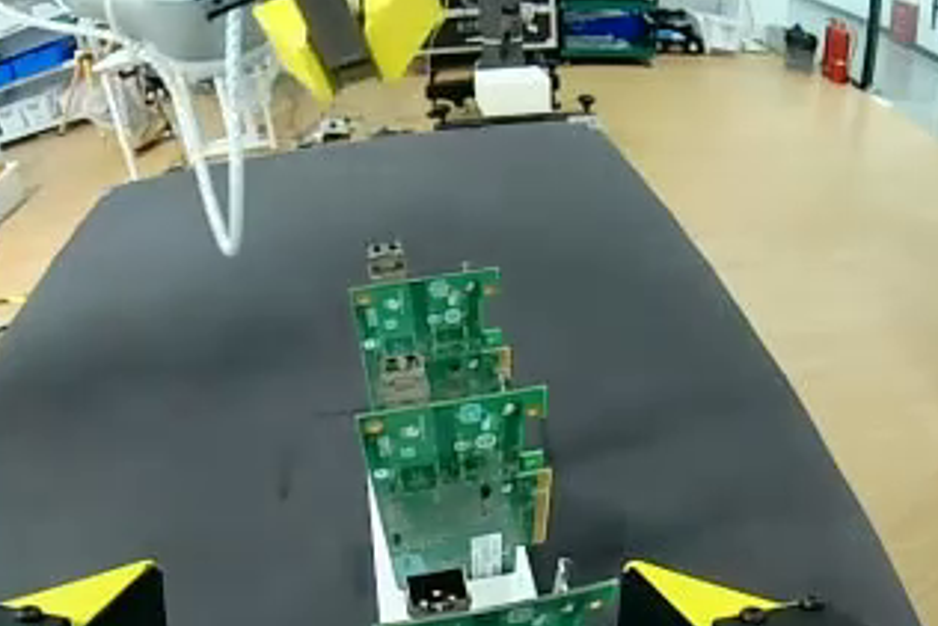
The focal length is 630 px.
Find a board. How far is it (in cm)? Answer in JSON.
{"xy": [458, 470], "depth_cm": 23.2}
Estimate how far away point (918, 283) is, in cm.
159.2
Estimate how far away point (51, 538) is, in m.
0.35
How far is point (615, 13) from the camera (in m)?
3.32
